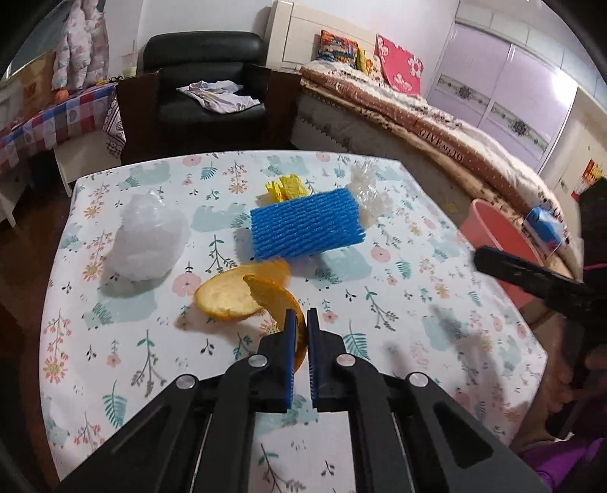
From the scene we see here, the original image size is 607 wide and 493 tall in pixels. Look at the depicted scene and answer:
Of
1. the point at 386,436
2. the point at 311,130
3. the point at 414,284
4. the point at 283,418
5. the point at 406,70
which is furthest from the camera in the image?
the point at 406,70

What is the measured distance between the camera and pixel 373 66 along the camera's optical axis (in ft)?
4.745

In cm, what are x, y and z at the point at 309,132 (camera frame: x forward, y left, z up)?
(110.7, -3.9, 65.7)

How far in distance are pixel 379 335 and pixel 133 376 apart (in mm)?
180

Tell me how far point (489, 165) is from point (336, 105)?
0.693 metres

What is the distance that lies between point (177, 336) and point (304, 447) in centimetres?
10.8

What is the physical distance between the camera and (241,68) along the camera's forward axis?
1.104m

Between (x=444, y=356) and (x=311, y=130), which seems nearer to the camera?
(x=444, y=356)

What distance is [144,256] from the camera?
13.3 cm

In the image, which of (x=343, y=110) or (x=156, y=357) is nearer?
(x=156, y=357)

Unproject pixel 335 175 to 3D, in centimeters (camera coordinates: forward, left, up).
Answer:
(31.5, -4.8, 11.7)

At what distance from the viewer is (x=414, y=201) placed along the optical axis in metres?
0.330

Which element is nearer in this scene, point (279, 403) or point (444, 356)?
point (279, 403)

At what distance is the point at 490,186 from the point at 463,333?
645 mm

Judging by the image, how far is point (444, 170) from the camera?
23.41 inches

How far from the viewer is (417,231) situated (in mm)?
276

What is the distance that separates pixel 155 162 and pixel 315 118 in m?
1.024

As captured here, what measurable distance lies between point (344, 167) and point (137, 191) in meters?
0.284

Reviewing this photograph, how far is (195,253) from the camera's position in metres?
0.181

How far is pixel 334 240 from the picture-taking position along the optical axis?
0.183 m

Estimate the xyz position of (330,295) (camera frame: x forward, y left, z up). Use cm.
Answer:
(18.5, -2.3, -3.0)

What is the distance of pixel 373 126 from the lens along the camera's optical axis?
0.772 m

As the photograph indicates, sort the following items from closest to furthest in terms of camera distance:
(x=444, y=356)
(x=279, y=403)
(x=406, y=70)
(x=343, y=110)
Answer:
(x=279, y=403) < (x=444, y=356) < (x=343, y=110) < (x=406, y=70)
